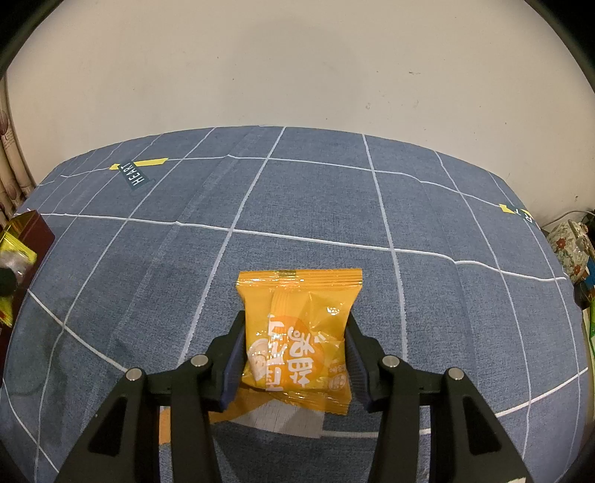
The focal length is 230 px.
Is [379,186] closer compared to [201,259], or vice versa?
[201,259]

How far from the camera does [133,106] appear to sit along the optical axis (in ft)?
1.000

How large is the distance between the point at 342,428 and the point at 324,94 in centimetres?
38.5

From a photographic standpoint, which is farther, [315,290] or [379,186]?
[379,186]

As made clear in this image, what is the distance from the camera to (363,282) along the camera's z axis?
144mm

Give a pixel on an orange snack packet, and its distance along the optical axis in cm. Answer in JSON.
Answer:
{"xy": [298, 331], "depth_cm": 9.7}

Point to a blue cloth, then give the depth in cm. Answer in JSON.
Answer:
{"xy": [305, 208], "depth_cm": 19.3}

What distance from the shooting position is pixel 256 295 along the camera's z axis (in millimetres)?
112

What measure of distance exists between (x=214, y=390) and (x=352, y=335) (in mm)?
60

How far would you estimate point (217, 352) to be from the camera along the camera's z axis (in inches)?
3.14

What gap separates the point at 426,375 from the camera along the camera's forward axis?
6.7 centimetres

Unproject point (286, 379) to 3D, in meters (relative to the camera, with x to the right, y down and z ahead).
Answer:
(-0.003, 0.052, 0.087)

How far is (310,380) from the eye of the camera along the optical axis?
0.089 metres

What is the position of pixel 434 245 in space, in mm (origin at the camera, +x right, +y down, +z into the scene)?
(119, -9, 166)

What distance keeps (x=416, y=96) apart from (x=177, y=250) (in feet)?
1.241

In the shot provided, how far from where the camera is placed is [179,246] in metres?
0.164

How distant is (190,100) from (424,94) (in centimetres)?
38.8

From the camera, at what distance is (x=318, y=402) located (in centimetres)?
9.3

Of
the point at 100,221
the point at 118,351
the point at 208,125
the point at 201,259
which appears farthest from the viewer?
the point at 208,125
